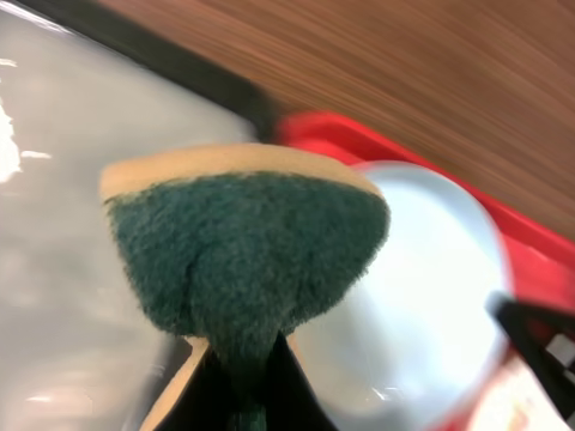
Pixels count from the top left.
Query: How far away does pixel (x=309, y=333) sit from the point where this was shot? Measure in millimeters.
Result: 263
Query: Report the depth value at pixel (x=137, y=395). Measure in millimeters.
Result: 226
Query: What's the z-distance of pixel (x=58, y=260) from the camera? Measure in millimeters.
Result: 209
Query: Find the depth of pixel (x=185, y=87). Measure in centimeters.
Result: 22.8
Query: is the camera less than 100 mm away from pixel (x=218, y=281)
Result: Yes
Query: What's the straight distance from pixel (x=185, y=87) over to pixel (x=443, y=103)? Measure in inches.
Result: 7.4
